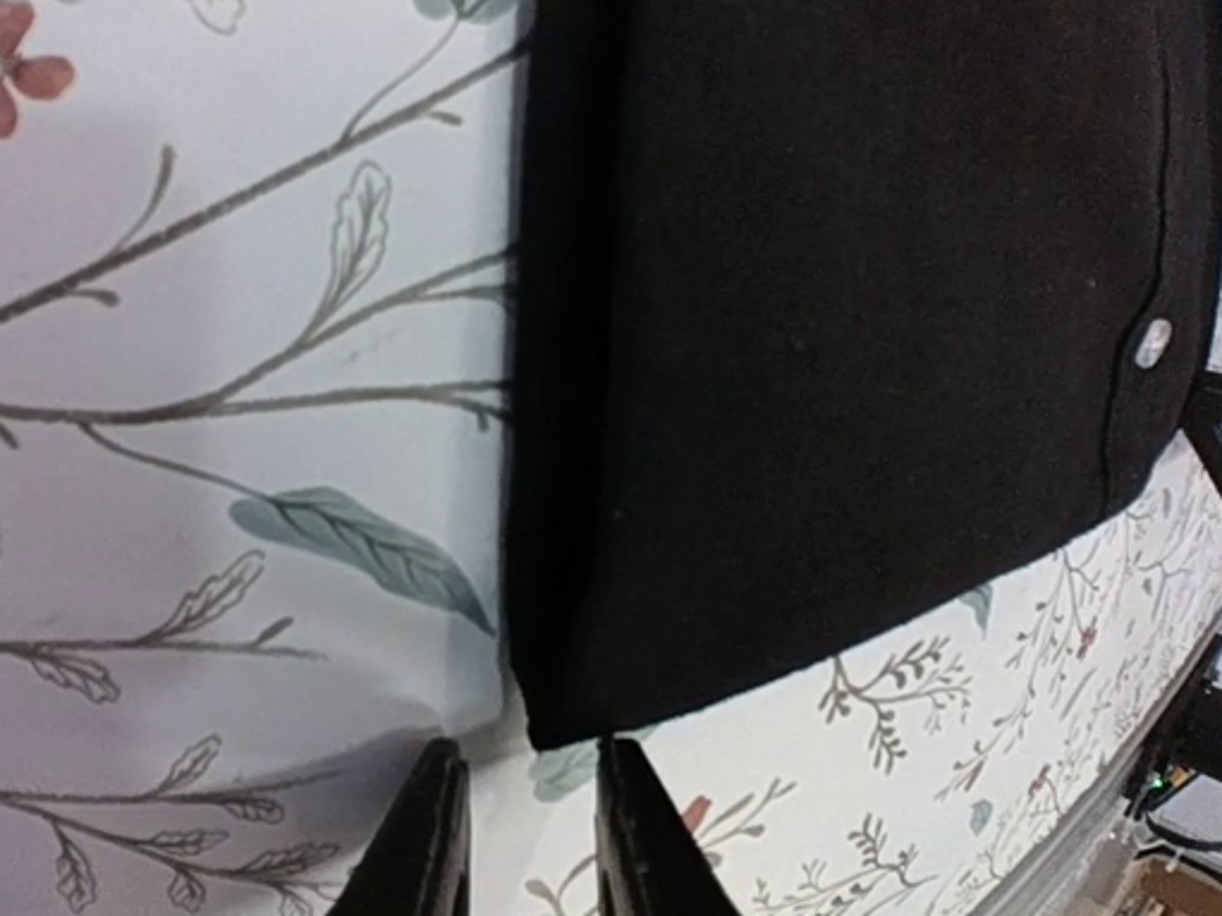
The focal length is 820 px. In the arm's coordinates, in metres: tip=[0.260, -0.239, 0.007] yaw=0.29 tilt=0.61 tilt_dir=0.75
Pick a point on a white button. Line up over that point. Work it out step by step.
White button: at (1156, 338)
Spot straight below the gripper: (508, 744)
Error right in the image ≈ 0.205 m
Error up in the image ≈ 0.038 m
Image right, in the arm's axes = (cos(yaw), sin(yaw)) = (cos(0.29), sin(0.29)) = (0.958, 0.286)
Image up, in the arm's axes = (-sin(yaw), cos(yaw)) = (-0.286, 0.958)
Move = error right × image right + error up × image up = 0.205 × (0.958, 0.286) + 0.038 × (-0.286, 0.958) = (0.186, 0.095) m
Target = tip + move = (0.260, -0.239) + (0.186, 0.095) = (0.446, -0.144) m
Distance to move = √(0.186² + 0.095²) = 0.209 m
Lined up to begin with (within 0.02 m)? 0.209 ≥ 0.02, so no
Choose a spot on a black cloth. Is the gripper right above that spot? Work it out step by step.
Black cloth: at (876, 135)
Spot straight below the gripper: (508, 744)
Error right in the image ≈ 0.057 m
Error up in the image ≈ 0.080 m
Image right, in the arm's axes = (cos(yaw), sin(yaw)) = (cos(0.29), sin(0.29)) = (0.958, 0.286)
Image up, in the arm's axes = (-sin(yaw), cos(yaw)) = (-0.286, 0.958)
Move = error right × image right + error up × image up = 0.057 × (0.958, 0.286) + 0.080 × (-0.286, 0.958) = (0.032, 0.093) m
Target = tip + move = (0.260, -0.239) + (0.032, 0.093) = (0.292, -0.146) m
Distance to move = √(0.032² + 0.093²) = 0.098 m
Lined up (within 0.02 m)? 0.098 ≥ 0.02, so no
